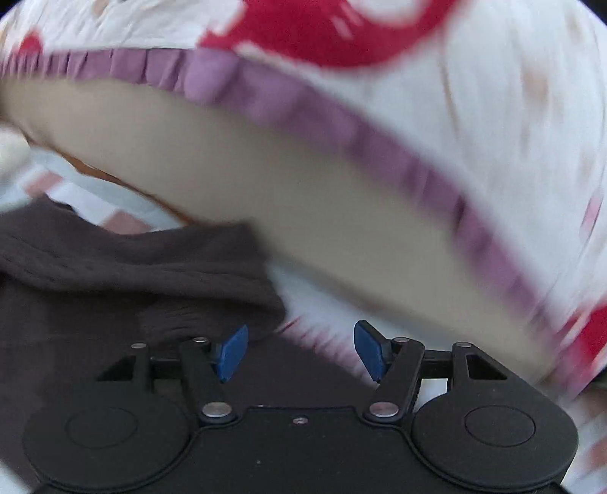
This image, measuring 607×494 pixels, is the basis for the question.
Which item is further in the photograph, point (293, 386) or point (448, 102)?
point (293, 386)

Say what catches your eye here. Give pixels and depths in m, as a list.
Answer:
- purple frill (304, 103): 0.222 m

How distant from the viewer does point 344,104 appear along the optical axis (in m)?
0.223

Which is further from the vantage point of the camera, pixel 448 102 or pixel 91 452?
pixel 448 102

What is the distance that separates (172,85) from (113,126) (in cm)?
16.2

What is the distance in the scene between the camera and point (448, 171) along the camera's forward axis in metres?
0.243

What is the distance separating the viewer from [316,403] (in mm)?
276

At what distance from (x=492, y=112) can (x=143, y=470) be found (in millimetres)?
316

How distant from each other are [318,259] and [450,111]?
0.256 metres

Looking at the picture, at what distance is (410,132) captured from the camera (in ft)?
0.756

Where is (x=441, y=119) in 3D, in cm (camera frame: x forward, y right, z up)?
(21.4, 13.1, 13.4)

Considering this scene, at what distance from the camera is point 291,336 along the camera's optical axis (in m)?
0.324

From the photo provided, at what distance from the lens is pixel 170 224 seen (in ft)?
1.252

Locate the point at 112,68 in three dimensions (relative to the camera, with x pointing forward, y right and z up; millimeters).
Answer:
(264, -264, 278)

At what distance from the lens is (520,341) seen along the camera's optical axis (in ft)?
1.197

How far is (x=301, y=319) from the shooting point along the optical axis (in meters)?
0.353

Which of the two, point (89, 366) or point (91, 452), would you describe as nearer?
point (91, 452)
